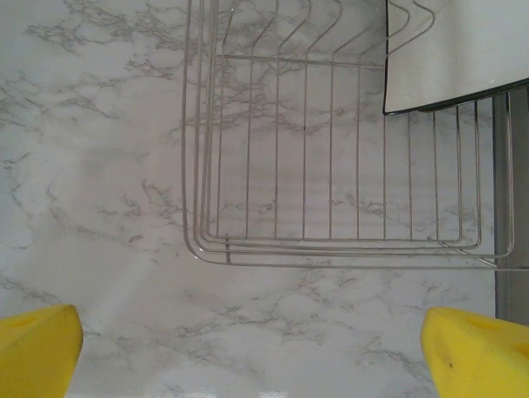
required lateral move for the white plate at 450,39 ... right
the white plate at 450,39 up/down from approach axis (gripper frame) ... up 68 millimetres
the dish rack at 337,241 lateral position vs fingertips ... right 96 millimetres
